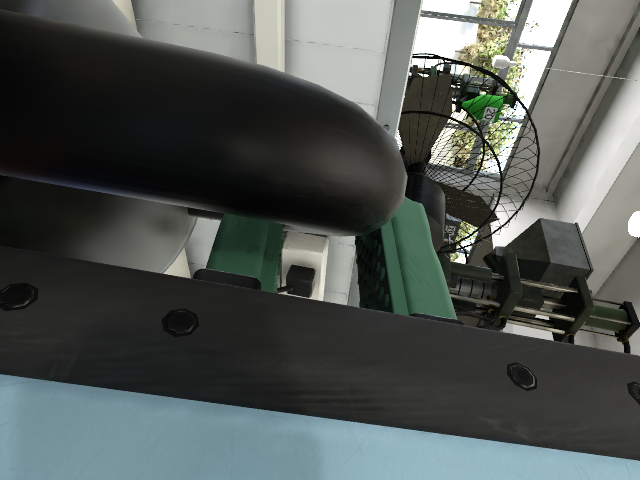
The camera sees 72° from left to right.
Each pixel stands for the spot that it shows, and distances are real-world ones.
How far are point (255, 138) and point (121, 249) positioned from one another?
97mm

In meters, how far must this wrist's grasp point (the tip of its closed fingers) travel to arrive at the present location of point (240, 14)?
0.405

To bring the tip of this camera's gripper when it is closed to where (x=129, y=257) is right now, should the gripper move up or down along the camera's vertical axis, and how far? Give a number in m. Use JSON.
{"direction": "down", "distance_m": 0.032}

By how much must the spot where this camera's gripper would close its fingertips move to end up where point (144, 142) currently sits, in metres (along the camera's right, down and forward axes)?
(-0.025, 0.013, -0.092)

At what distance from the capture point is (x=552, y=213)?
646.8cm

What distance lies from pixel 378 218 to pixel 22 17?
0.205 ft

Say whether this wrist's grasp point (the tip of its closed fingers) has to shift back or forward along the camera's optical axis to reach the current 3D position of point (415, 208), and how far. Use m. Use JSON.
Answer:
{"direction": "back", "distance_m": 0.030}

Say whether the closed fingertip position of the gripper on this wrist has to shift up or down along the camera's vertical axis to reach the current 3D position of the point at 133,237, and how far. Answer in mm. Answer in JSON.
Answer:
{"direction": "down", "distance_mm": 25}

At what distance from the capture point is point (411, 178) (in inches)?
39.52

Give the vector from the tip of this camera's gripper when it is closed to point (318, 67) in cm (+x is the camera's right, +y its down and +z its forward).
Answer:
(-0.3, -17.0, 35.2)

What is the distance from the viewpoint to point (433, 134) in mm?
1092

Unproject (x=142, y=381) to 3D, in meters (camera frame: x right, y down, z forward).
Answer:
(-0.021, 0.017, 0.052)

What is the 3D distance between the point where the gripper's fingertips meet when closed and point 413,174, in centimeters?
89.9

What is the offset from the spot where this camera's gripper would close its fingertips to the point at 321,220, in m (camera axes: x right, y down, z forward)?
(-0.001, 0.023, -0.077)

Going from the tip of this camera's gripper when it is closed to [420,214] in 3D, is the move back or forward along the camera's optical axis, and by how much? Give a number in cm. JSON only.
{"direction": "back", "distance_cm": 3.2}

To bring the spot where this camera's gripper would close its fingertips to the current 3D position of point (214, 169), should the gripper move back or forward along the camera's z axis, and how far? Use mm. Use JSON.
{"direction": "back", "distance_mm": 90}

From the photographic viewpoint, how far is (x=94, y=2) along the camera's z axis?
0.343ft

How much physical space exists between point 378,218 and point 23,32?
6.0cm

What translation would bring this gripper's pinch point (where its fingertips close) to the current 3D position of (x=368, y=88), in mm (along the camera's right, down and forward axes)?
(54, -148, 356)

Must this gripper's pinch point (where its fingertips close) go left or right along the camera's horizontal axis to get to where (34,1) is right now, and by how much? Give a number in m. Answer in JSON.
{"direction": "left", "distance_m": 0.049}
